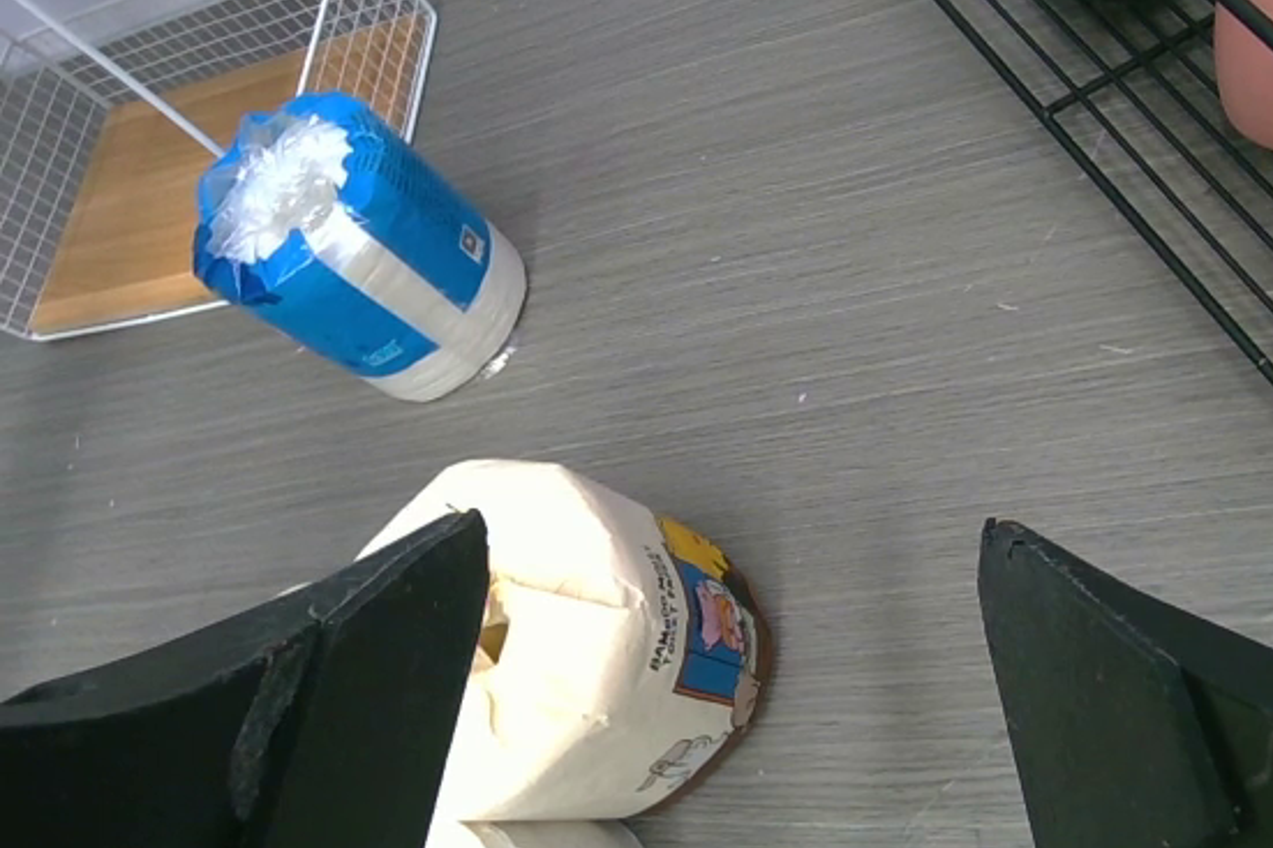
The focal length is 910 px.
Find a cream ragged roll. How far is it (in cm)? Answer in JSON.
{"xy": [624, 655], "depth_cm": 26.6}
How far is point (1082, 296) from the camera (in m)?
0.37
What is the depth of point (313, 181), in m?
0.39
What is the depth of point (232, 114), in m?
0.63
